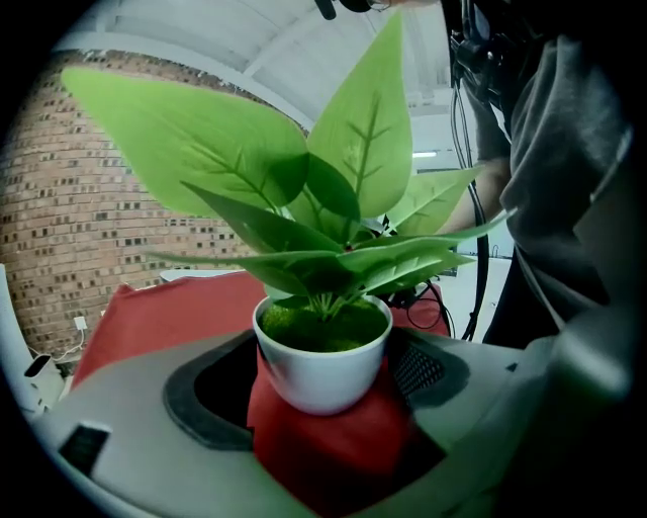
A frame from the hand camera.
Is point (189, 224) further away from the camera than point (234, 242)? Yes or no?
no
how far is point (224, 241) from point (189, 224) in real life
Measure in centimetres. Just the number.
40
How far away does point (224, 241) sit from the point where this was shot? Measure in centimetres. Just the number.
148
